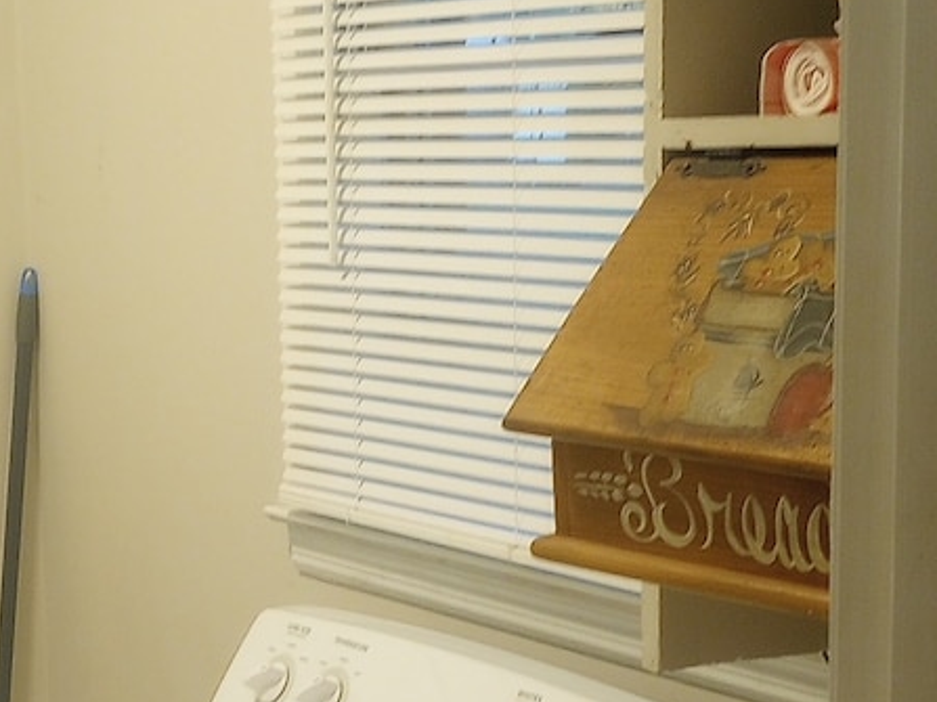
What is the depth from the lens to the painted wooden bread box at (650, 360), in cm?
145.9
